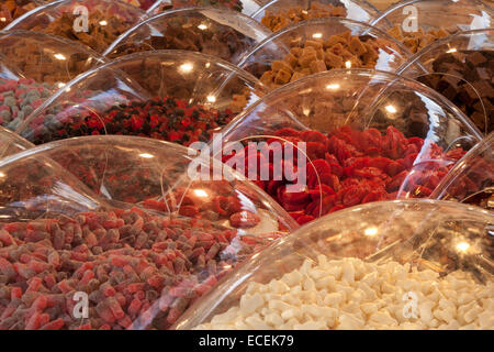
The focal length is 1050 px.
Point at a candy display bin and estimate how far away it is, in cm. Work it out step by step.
Pixel: (347, 142)
Endpoints: (213, 149), (476, 131)
Apparent size = √((476 − 213)² + (149 − 131)²) = 264 px
Real size ≈ 40.0 cm
Depth = focal length × real size / apparent size = 1050 × 40.0 / 264 = 159.1 cm
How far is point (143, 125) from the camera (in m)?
1.766
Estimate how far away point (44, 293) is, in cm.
118.0
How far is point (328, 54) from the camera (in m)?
1.993
